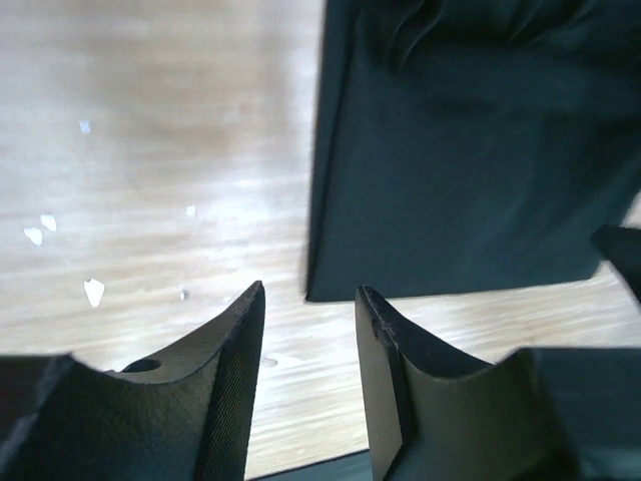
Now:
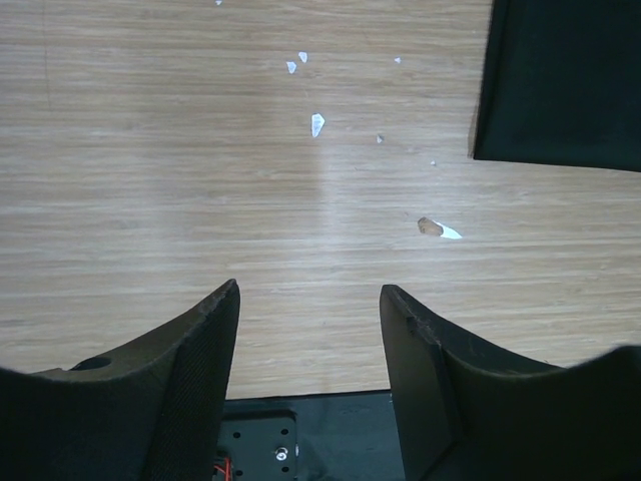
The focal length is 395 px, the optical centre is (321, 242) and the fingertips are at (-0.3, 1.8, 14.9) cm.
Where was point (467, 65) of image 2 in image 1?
[287, 204]
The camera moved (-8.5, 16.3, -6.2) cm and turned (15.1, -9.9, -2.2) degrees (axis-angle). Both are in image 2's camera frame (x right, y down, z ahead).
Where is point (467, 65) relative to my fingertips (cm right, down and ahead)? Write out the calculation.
Same point in image 1: (287, 204)
Lens distortion: small
Without the rotation = (287, 204) rotated by (-15.1, 9.9, 2.2) degrees = (355, 309)
Shift in y = 309 − 65 = 244 px
Pixels from centre = 309 − 242 = 67 px
Depth = (focal length × move down − pixels from centre × move ahead) / shift = (395 × 16.3 − 67 × (-6.2)) / 244 = (6438.5 − (-415.4)) / 244 = 6853.9 / 244 = 28.1 cm
Right of the camera ≈ 10.5 cm
Down from the camera ≈ -12.7 cm
Offset = (right, down, depth) − fingertips = (10.5, -12.7, 28.1) − (-0.3, 1.8, 14.9) = (10.8, -14.5, 13.2) cm
Between the fingers? no
